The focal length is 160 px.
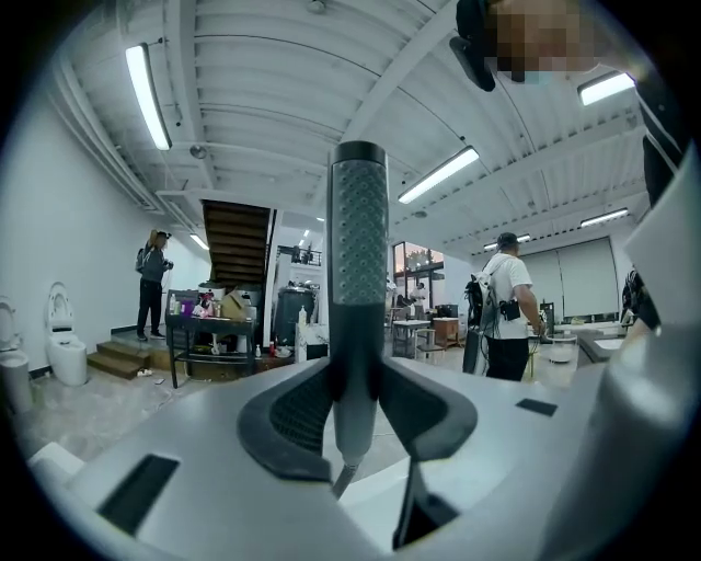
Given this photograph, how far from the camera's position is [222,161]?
158.1 centimetres

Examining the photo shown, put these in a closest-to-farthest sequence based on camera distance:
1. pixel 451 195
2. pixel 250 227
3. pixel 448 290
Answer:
pixel 451 195 → pixel 250 227 → pixel 448 290

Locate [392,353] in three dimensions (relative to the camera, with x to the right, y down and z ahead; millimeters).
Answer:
(873, 1523, 3154)

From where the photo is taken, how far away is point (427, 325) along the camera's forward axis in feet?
9.94

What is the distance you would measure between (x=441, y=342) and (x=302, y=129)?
470.1cm

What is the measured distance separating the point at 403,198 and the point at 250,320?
8.043 feet

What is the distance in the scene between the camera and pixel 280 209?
97.58 inches

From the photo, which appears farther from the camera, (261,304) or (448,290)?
(448,290)

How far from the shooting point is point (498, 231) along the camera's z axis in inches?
121.56

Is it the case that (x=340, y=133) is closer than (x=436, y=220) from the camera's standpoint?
Yes

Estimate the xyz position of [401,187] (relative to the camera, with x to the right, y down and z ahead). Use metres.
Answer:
(0.769, -1.374, 2.224)

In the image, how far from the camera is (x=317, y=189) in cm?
226.8

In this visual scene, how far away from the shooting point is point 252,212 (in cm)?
255.9

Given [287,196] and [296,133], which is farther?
[287,196]

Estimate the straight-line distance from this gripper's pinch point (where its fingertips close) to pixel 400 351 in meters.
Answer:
3.42

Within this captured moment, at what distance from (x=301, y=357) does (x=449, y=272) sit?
19.001 feet

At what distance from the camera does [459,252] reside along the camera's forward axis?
460.8 cm

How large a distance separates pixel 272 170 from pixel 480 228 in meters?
4.23

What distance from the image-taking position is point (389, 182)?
7.024 feet

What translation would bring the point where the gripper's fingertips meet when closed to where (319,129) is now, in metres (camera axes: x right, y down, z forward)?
(-0.329, -1.614, 1.238)

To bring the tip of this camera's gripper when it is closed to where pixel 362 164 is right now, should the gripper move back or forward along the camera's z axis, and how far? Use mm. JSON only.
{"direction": "back", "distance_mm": 47}

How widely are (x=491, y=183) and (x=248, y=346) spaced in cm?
378.2

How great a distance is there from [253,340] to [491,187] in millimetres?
4117

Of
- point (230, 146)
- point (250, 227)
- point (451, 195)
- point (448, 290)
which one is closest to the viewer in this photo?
point (230, 146)

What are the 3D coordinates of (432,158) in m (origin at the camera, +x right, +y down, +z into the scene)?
(0.995, -1.472, 1.609)

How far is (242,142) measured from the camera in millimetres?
1364

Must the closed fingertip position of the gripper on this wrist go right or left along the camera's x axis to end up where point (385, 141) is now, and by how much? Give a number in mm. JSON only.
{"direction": "right", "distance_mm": 375}
